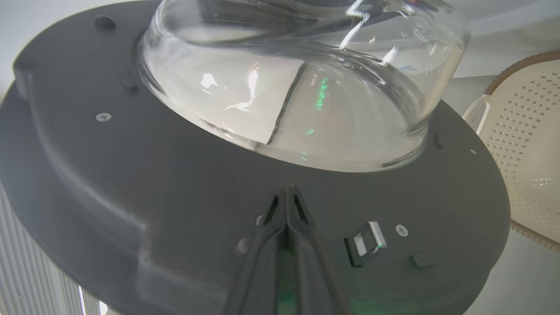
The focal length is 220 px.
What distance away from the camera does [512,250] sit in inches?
14.29
